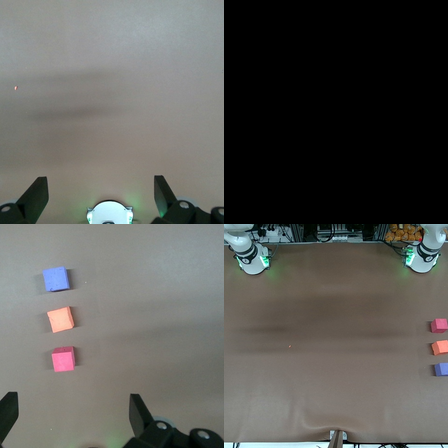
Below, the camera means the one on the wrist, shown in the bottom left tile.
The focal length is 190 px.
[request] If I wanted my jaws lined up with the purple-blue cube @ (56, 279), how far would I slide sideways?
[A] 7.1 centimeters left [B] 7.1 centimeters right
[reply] A
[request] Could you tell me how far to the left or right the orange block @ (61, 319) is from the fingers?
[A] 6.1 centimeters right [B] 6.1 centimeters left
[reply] B
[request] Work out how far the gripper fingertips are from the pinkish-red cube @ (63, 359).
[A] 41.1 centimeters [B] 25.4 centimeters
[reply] A
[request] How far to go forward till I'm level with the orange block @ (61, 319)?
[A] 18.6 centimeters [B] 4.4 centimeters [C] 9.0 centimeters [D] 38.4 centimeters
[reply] D
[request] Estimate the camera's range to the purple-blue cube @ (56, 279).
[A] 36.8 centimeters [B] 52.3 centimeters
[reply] B
